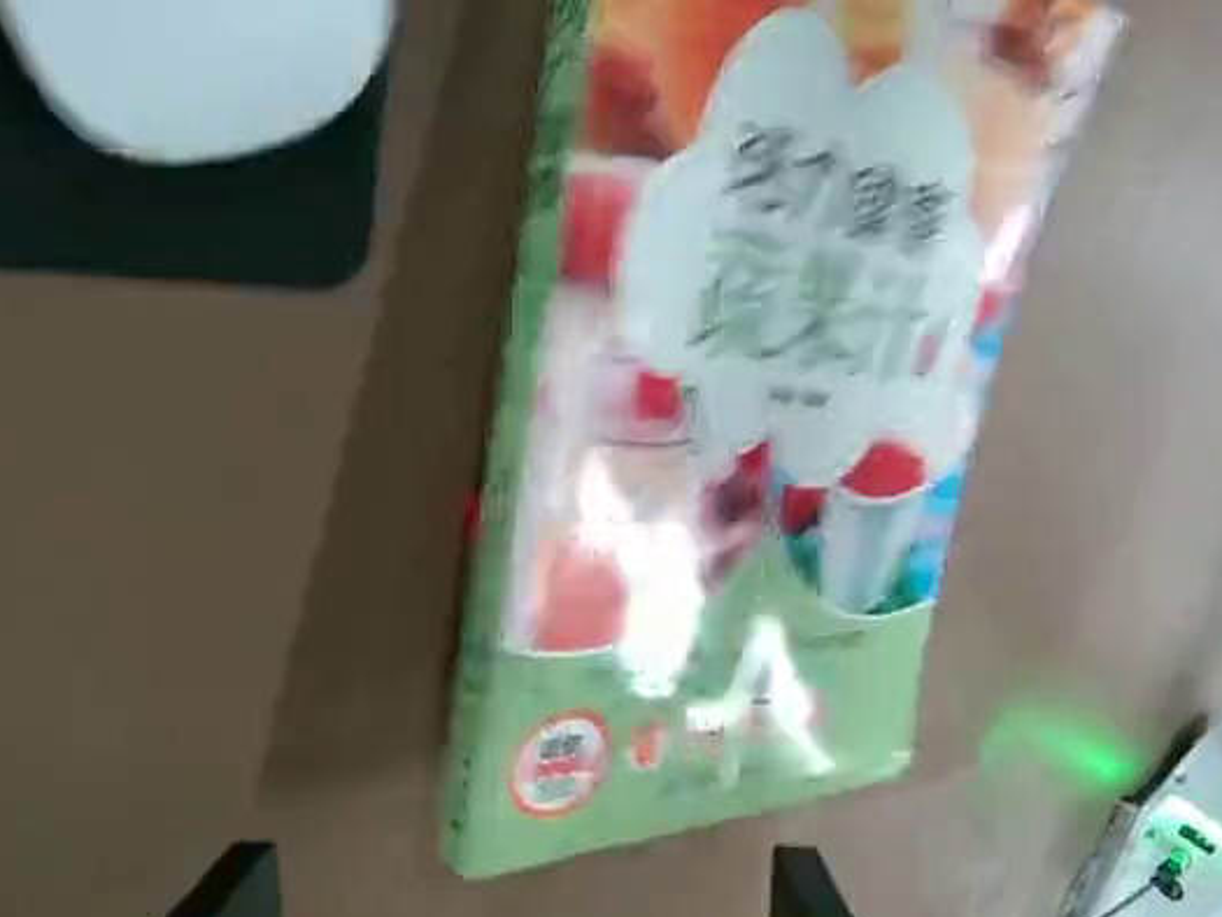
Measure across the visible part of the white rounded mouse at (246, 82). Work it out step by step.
Actual size ≈ 4.7 cm
Opposite edges: (36, 82), (366, 82)
Apparent size = 366 - 36 = 330 px
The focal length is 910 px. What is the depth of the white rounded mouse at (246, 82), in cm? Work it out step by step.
Distance = focal length × actual size / apparent size = 910 × 4.7 / 330 = 13.0 cm
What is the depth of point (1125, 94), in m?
0.301
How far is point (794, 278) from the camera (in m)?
0.215
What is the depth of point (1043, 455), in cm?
37.7
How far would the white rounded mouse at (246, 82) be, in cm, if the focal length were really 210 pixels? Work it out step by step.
Distance = focal length × actual size / apparent size = 210 × 4.7 / 330 = 3.0 cm
